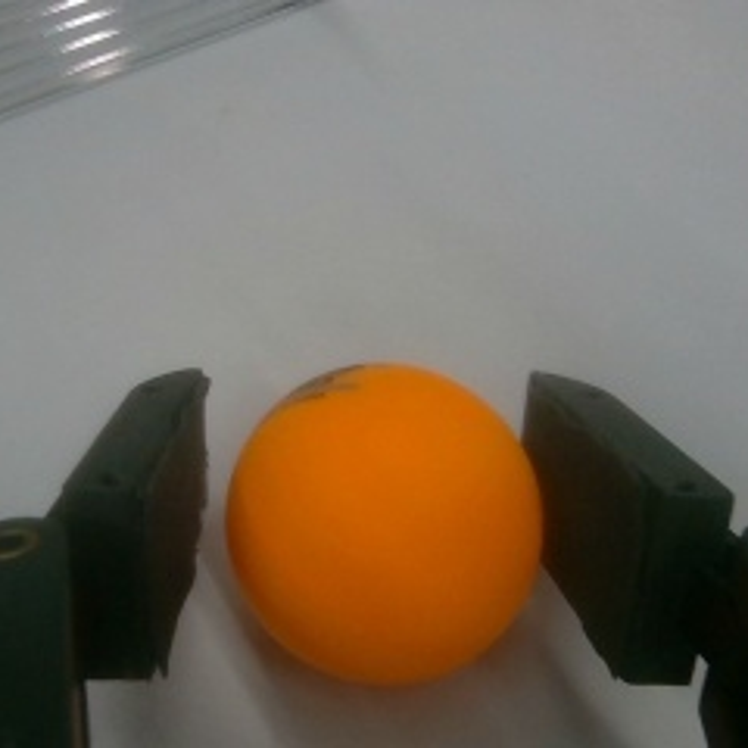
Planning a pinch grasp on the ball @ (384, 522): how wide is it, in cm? 3.4 centimetres
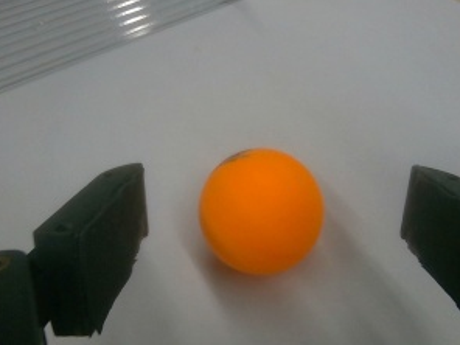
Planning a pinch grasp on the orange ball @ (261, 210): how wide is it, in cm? 3.9 centimetres
